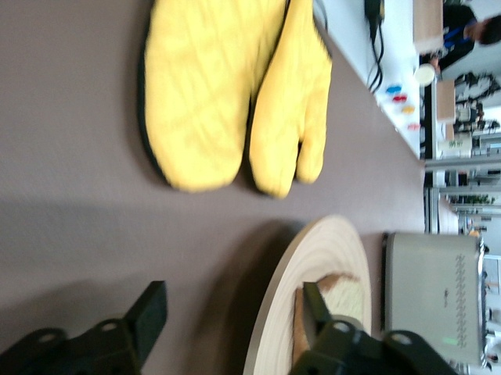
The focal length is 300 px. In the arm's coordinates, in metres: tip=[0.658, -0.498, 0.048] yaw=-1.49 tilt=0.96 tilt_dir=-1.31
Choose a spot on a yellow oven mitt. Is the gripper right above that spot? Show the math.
Yellow oven mitt: at (209, 50)
Spot straight below the gripper: (165, 289)
Error right in the image ≈ 0.022 m
Error up in the image ≈ 0.165 m
Image right, in the arm's axes = (cos(yaw), sin(yaw)) = (cos(-1.49), sin(-1.49)) = (0.081, -0.997)
Image up, in the arm's axes = (-sin(yaw), cos(yaw)) = (0.997, 0.081)
Move = error right * image right + error up * image up = 0.022 * (0.081, -0.997) + 0.165 * (0.997, 0.081) = (0.166, -0.009) m
New position = tip + move = (0.658, -0.498) + (0.166, -0.009) = (0.824, -0.507) m
Distance to move = sqrt(0.166^2 + (-0.009)^2) = 0.166 m
Lined up (within 0.02 m)? 0.166 >= 0.02, so no
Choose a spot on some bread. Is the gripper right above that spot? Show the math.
Bread: at (341, 291)
Spot straight below the gripper: (165, 289)
Error right in the image ≈ 0.224 m
Error up in the image ≈ -0.047 m
Image right, in the arm's axes = (cos(yaw), sin(yaw)) = (cos(-1.49), sin(-1.49)) = (0.081, -0.997)
Image up, in the arm's axes = (-sin(yaw), cos(yaw)) = (0.997, 0.081)
Move = error right * image right + error up * image up = 0.224 * (0.081, -0.997) + (-0.047) * (0.997, 0.081) = (-0.029, -0.227) m
New position = tip + move = (0.658, -0.498) + (-0.029, -0.227) = (0.629, -0.725) m
Distance to move = sqrt((-0.029)^2 + (-0.227)^2) = 0.229 m
Lined up (within 0.02 m)? 0.229 >= 0.02, so no
